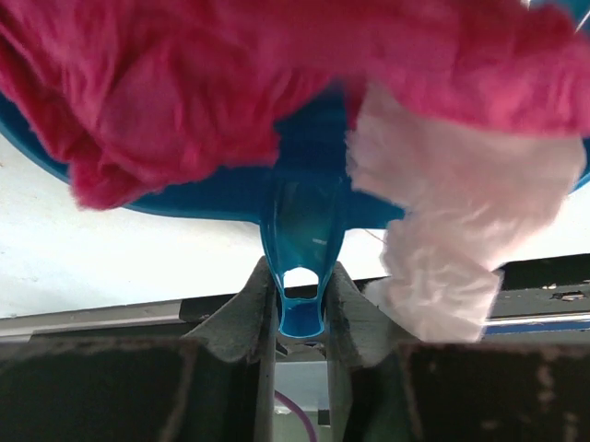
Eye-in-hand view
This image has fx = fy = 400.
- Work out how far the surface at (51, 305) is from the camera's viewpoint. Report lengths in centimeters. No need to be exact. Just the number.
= 25
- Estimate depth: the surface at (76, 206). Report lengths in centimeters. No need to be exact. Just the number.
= 15
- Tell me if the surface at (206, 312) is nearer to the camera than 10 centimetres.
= nope
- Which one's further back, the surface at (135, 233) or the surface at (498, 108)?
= surface at (135, 233)
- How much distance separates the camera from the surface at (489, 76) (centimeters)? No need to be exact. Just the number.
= 7
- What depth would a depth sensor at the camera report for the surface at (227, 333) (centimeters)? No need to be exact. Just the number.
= 8
